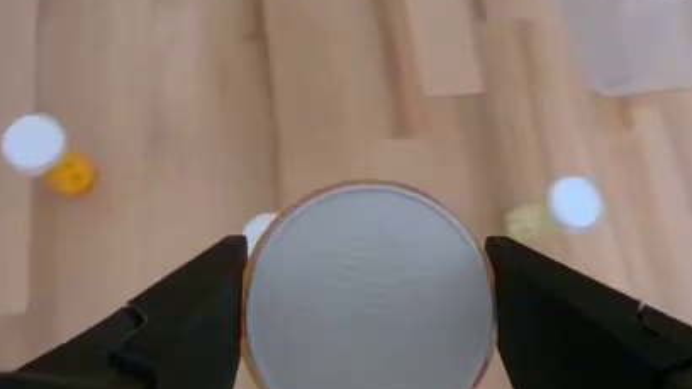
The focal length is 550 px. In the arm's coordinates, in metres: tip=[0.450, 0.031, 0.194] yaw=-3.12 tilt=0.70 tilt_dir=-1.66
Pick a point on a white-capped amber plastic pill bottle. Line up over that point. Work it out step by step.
White-capped amber plastic pill bottle: pixel (365, 311)
Where the gripper would land: (374, 258)
Offset right in the picture ≈ -0.003 m
Offset up in the picture ≈ -0.011 m
Picture right, in the arm's axes = (cos(yaw), sin(yaw)) = (cos(-3.12), sin(-3.12)) = (-1.000, -0.022)
Picture up, in the arm's axes = (-sin(yaw), cos(yaw)) = (0.022, -1.000)
Move = offset right × picture right + offset up × picture up = -0.003 × (-1.000, -0.022) + (-0.011) × (0.022, -1.000) = (0.003, 0.011) m
Target = tip + move = (0.450, 0.031) + (0.003, 0.011) = (0.453, 0.042) m
Length of the move = √(0.003² + 0.011²) = 0.011 m
Lined up before moving (within 0.02 m)? 0.011 < 0.02, so yes
